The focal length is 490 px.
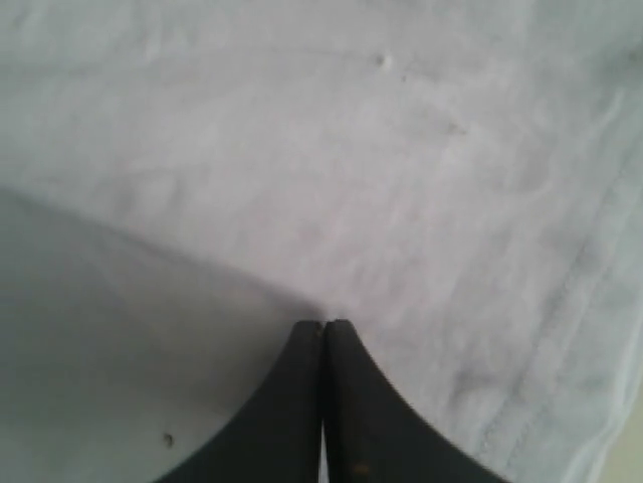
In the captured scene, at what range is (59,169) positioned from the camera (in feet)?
0.38

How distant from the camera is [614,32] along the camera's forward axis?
5.37 inches

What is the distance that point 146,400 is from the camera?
0.12 meters

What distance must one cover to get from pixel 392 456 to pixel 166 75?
9.9 cm

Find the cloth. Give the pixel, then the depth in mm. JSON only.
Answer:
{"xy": [352, 151], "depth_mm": 129}

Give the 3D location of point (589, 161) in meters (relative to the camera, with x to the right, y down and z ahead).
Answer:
(0.071, -0.016, 0.132)

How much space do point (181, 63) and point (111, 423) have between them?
0.291 feet

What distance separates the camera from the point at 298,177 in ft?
0.42

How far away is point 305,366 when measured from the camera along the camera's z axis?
9.3cm

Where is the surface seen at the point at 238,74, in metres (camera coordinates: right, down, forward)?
(-0.021, -0.038, 0.129)

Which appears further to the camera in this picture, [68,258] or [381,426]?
[68,258]

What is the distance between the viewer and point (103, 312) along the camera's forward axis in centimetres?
11.8

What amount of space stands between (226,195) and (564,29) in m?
0.10

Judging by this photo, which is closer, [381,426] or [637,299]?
[381,426]

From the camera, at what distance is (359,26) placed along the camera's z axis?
13.5 centimetres

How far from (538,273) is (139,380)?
0.10 m

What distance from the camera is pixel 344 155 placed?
129mm

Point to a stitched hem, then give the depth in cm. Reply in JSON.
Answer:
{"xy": [560, 301], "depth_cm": 13.0}
